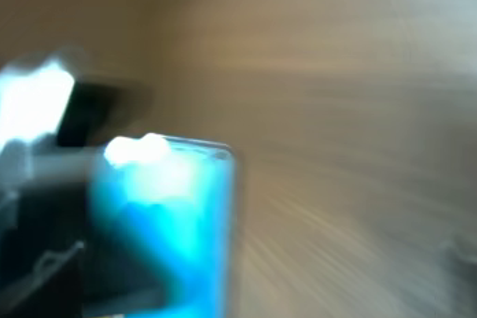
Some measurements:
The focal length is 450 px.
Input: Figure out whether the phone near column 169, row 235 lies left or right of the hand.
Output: I'd say left.
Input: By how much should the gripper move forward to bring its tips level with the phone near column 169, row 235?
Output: That'd be 2.9 inches.
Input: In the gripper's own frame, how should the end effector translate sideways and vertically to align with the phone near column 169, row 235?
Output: Go 2.1 inches to the left and 1.8 inches down.
